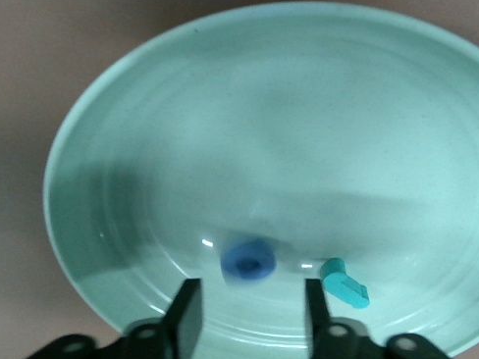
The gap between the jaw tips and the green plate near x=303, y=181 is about 5.6 centimetres.
